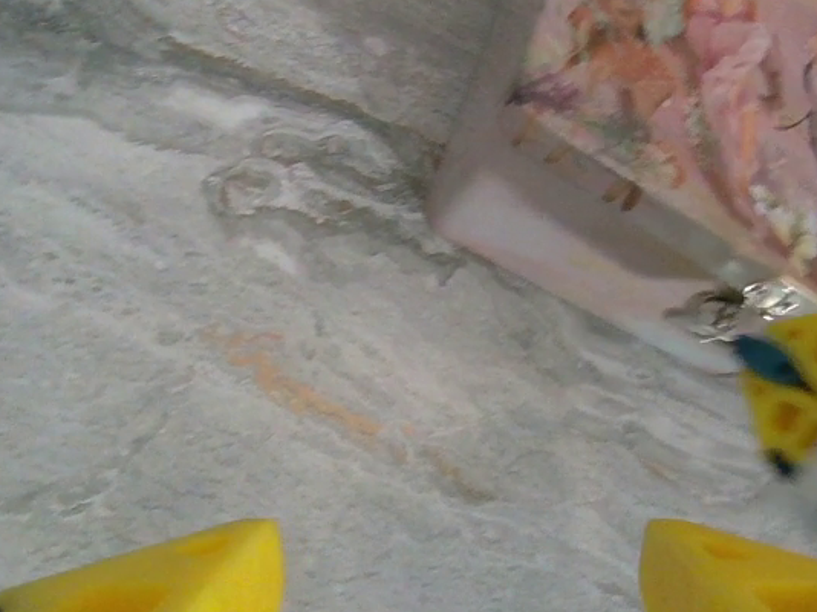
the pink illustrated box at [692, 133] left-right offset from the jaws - Right 3.2 inches
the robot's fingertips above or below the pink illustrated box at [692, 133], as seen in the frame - Below
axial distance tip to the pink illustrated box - 6.0 inches
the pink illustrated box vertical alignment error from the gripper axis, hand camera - Up 1.7 inches
